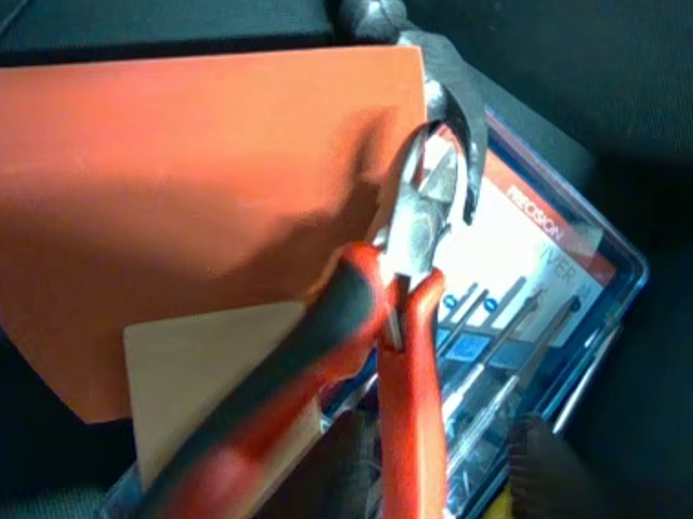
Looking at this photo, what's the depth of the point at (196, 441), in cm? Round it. 11 cm.
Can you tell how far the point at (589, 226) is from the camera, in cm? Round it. 16 cm.
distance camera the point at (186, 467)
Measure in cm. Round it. 11 cm.
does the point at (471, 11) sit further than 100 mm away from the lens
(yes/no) Yes.
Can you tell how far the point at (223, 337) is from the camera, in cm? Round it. 12 cm.
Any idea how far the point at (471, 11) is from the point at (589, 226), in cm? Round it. 7 cm.
